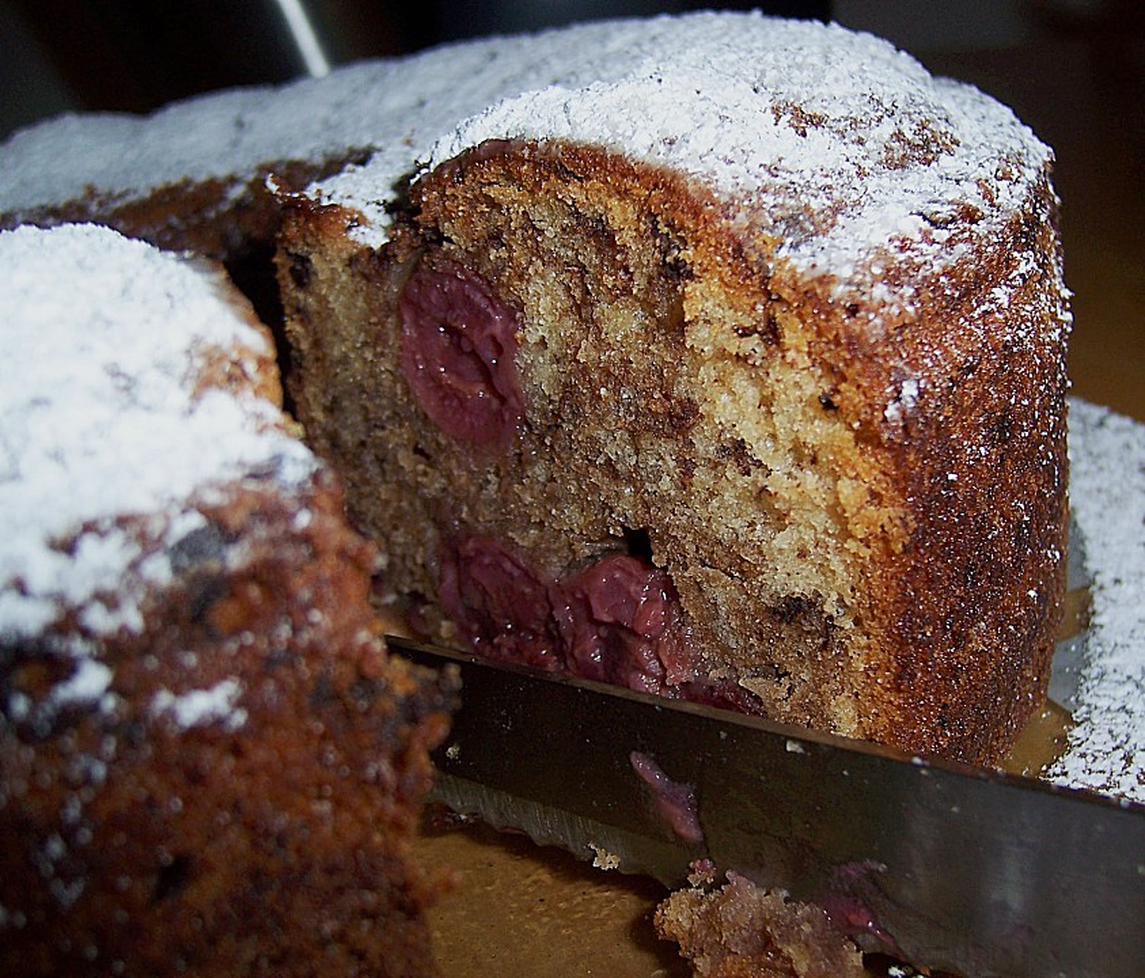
The cake at pixel (706,378) is at a depth of 203mm.
